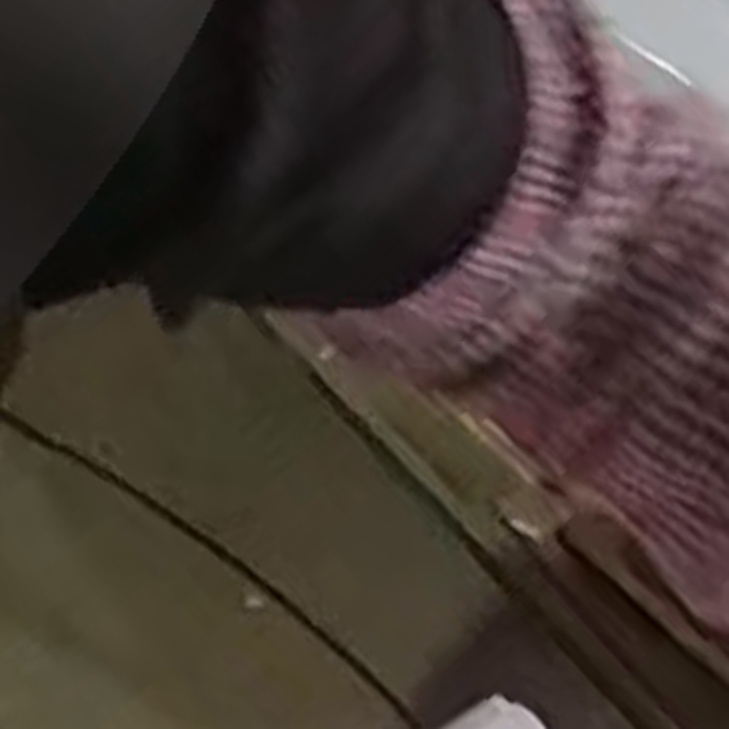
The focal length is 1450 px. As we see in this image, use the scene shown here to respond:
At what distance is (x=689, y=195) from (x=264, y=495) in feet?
4.685

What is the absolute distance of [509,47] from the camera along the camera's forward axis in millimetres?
315

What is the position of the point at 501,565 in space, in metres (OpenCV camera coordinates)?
(0.153, 0.223, 1.621)

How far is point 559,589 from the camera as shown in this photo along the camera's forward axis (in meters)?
1.586

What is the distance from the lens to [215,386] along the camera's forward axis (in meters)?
1.778

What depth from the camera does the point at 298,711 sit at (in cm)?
174.4

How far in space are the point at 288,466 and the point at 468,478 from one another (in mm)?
221

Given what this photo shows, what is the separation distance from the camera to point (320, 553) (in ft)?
5.562

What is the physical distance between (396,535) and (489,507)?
115 millimetres

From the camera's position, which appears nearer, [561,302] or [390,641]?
[561,302]

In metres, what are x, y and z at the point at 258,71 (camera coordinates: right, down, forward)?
(-0.020, -0.054, 0.269)

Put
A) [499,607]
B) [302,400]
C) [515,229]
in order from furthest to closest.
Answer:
[302,400] → [499,607] → [515,229]

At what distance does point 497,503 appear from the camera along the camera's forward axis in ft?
5.368

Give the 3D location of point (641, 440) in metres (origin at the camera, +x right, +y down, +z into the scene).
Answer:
(0.065, 0.018, 0.335)

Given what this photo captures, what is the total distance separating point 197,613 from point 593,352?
1.477 meters

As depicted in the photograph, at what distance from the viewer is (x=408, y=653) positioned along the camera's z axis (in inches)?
64.42

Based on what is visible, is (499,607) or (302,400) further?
(302,400)

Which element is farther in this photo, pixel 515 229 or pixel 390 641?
pixel 390 641

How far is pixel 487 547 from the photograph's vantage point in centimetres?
163.1

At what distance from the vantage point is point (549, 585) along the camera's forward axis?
5.213ft

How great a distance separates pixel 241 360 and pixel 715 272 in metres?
1.485

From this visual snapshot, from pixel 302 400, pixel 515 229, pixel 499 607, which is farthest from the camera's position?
pixel 302 400

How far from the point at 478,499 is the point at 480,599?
0.114 meters
